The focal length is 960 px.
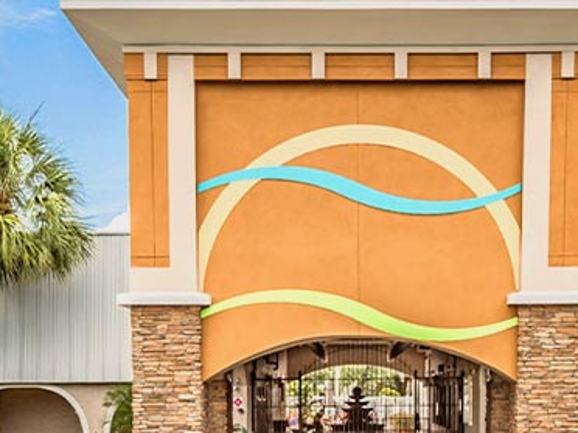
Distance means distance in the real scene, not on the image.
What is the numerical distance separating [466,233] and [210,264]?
4.35 meters

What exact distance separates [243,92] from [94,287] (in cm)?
716

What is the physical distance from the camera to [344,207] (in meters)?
16.2

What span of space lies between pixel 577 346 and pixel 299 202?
5.25m

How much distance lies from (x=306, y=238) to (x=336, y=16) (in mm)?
3683

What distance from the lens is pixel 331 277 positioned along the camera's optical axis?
52.7 ft

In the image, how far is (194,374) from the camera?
52.3 feet

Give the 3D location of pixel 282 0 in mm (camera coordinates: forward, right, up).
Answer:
(15012, -100, 3347)

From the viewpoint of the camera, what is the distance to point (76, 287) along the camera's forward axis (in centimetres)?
2134

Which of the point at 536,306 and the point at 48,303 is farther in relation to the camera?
the point at 48,303

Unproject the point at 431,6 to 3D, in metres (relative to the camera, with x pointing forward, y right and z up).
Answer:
(14.86, 2.21, 3.25)

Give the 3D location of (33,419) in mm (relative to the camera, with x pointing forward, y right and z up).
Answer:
(22583, -5895, -4714)

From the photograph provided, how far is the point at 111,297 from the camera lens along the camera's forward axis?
21383 mm

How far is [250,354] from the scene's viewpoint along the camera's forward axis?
16.1 meters

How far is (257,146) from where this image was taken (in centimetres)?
1630

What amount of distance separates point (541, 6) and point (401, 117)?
290cm

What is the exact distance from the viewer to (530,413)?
618 inches

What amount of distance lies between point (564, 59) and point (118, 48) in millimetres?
7523

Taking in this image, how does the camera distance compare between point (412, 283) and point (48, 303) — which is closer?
point (412, 283)

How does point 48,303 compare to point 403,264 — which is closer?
point 403,264

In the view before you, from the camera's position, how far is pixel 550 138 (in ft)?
52.1
